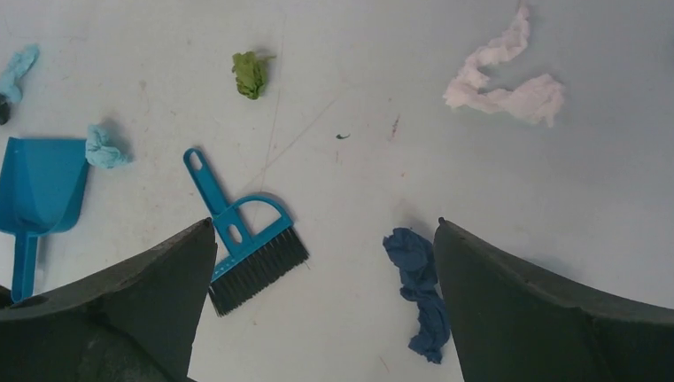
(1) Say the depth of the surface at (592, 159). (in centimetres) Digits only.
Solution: 27.6
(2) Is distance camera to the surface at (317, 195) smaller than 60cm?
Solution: Yes
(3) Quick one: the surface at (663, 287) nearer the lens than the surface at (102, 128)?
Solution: Yes
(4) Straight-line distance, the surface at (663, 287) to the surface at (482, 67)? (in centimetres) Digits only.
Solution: 19.7
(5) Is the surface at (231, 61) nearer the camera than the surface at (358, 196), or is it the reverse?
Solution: surface at (358, 196)
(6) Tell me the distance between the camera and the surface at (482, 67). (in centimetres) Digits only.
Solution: 30.4
